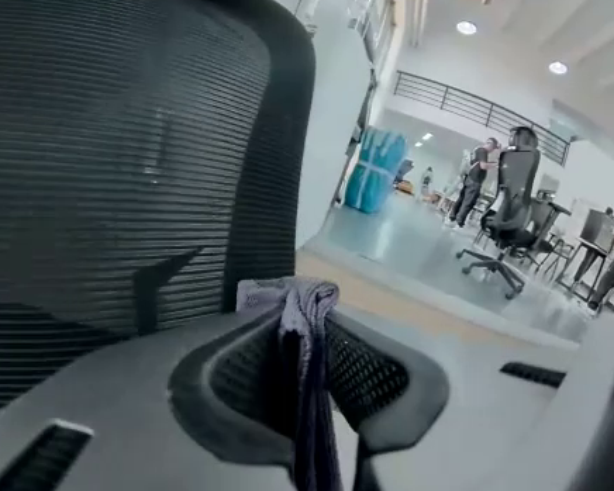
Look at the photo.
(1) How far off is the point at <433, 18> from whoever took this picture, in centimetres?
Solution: 350.6 centimetres
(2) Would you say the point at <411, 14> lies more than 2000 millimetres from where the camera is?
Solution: Yes
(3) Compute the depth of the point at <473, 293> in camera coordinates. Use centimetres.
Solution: 130.1 centimetres
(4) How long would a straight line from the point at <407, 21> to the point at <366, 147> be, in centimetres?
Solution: 547.5 centimetres
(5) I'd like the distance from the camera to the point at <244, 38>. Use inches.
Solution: 5.6 inches
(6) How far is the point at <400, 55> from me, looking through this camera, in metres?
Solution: 4.526 metres
